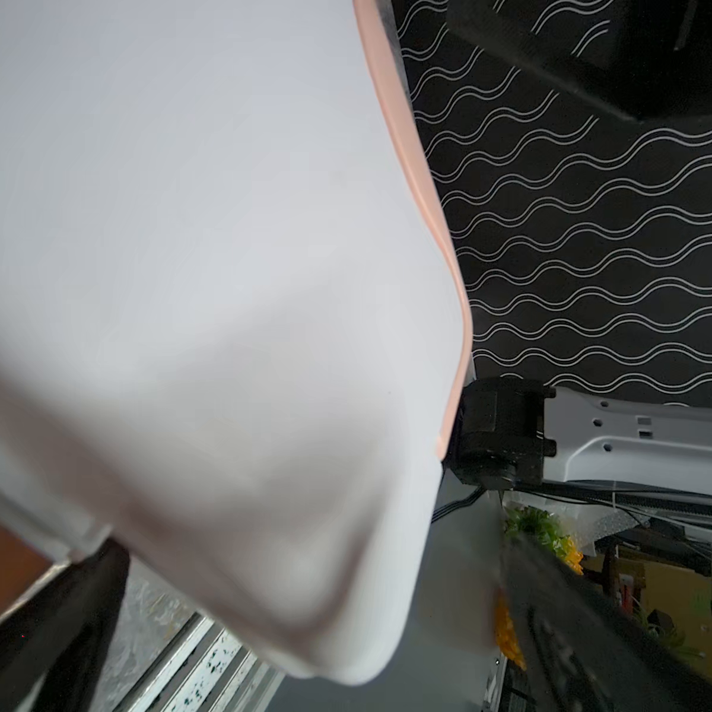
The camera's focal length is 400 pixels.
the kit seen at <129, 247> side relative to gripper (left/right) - left
